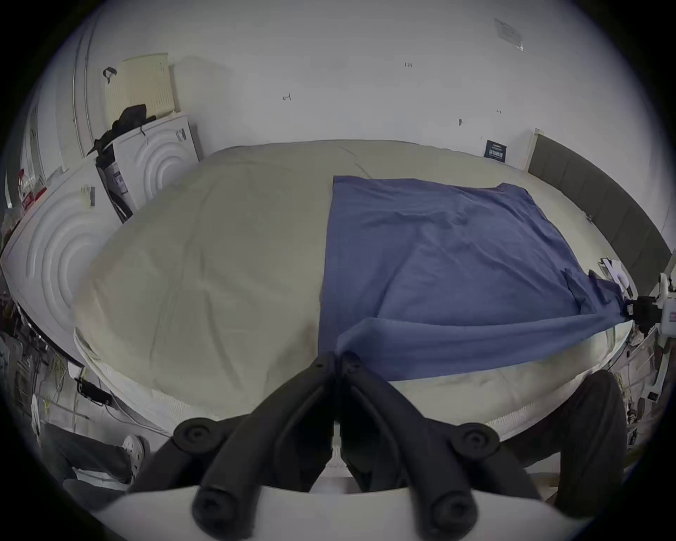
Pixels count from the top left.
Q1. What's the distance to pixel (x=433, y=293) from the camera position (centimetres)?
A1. About 23 centimetres.

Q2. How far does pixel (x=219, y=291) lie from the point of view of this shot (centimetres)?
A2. About 24 centimetres.

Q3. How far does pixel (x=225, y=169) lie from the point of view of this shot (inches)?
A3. About 24 inches.

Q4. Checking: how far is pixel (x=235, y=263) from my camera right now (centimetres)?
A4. About 27 centimetres.

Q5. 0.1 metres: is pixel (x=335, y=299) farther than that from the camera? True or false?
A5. True.

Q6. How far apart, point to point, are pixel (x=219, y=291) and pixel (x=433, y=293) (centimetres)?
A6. About 28 centimetres.

